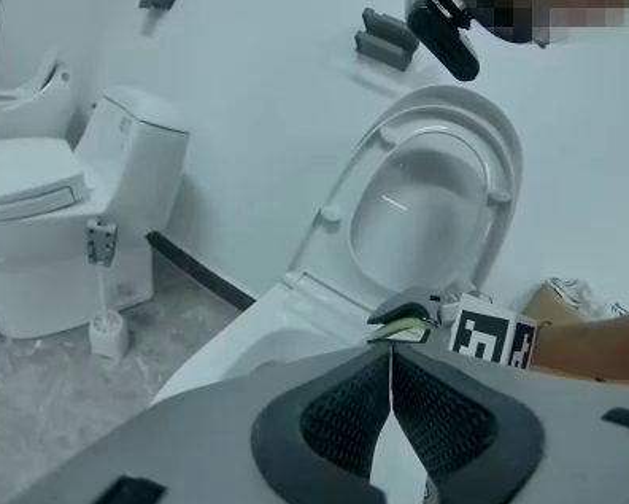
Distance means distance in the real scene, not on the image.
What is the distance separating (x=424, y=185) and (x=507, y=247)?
15.28 inches

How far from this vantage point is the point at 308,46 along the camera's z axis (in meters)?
0.61

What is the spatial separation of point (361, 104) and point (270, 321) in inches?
23.85

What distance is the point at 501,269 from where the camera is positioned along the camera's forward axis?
1.941 feet

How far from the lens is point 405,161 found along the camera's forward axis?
0.46m

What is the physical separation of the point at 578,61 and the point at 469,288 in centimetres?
78.9

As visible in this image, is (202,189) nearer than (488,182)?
No

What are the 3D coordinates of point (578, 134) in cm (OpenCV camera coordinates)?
(74.2, -34.0, 36.2)

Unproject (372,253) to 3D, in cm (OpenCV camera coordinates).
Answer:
(12.4, 0.5, 50.9)

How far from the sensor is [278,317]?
1.453ft

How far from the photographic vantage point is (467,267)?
1.307ft

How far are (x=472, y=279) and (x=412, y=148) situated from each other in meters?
0.30

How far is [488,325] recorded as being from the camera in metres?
0.17

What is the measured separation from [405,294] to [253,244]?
2.254ft

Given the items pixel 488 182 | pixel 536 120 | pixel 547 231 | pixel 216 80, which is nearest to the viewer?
pixel 488 182

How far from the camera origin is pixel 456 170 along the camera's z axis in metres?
0.41

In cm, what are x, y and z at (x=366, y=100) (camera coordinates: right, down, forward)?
(12.7, -43.3, 59.6)

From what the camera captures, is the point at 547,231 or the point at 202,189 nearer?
the point at 547,231

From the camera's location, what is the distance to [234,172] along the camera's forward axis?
2.715 ft

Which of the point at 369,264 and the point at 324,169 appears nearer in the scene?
the point at 369,264

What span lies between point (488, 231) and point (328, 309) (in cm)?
35.3

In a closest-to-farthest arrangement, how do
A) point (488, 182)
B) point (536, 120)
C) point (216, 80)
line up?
1. point (488, 182)
2. point (536, 120)
3. point (216, 80)

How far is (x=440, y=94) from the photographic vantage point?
0.39m
